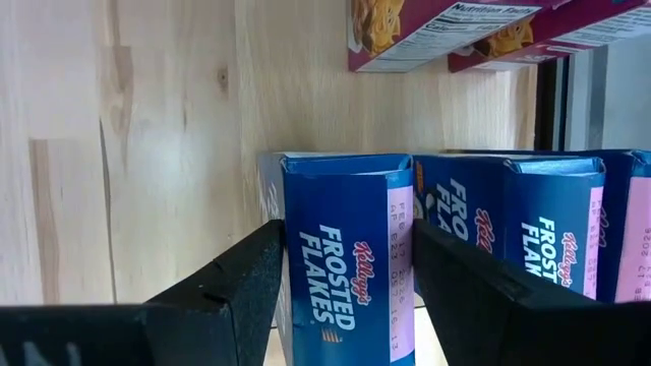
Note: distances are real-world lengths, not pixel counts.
The distance from the spot at pixel (x=580, y=90) to the spot at pixel (x=186, y=41) is 0.330m.
From the viewpoint of this photo, the spot at pixel (x=186, y=41) is 0.235m away.
From the viewpoint of this photo, the spot at pixel (x=580, y=90) is 0.289m away.
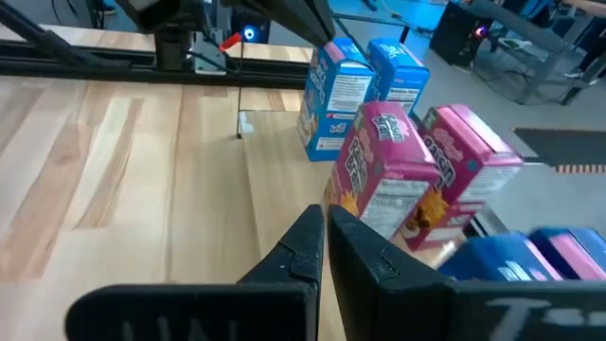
The distance from the spot at pixel (x=281, y=227) to the spot at pixel (x=42, y=288) is 0.208m.
From the viewpoint of this photo, the spot at pixel (x=287, y=86) is 0.562m away.
From the viewpoint of this photo, the spot at pixel (x=282, y=152) is 0.368m away.
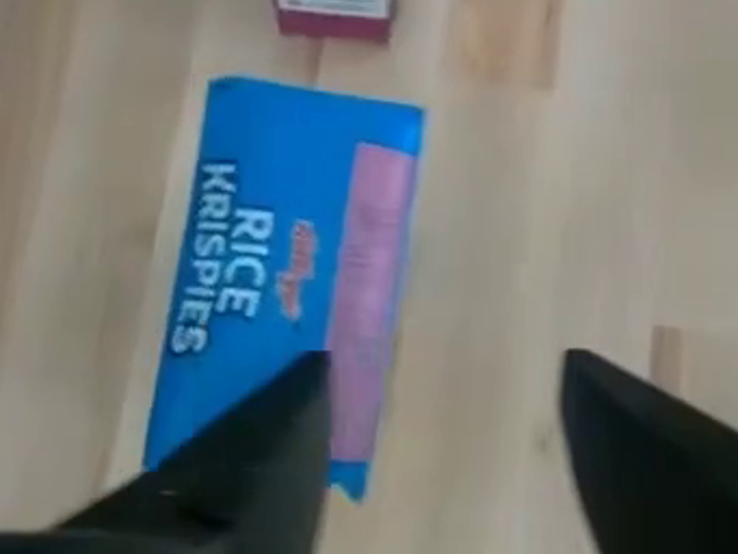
The distance from the spot at pixel (x=390, y=241) to the spot at pixel (x=369, y=397) is 0.027m.
From the viewpoint of this photo, the spot at pixel (x=390, y=518) is 0.237m away.
From the viewpoint of this photo, the spot at pixel (x=265, y=7) is 0.260m away.
